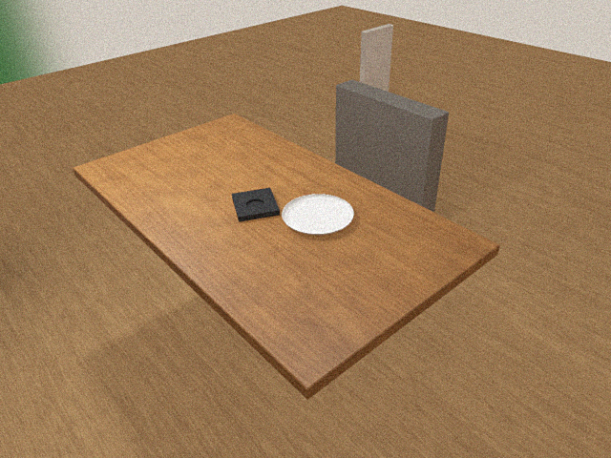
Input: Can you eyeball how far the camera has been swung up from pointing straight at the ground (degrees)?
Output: 54
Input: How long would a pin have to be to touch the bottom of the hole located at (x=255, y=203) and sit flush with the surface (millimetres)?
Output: 7
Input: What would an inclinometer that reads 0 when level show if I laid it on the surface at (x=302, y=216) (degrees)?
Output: 0
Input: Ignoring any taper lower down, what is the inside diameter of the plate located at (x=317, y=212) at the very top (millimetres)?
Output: 167
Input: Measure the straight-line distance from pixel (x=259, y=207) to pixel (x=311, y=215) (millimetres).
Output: 131
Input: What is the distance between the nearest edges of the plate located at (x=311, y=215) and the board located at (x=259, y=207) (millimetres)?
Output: 8
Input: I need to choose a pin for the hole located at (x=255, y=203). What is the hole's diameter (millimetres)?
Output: 44
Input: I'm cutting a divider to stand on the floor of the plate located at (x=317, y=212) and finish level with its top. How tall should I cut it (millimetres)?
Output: 11
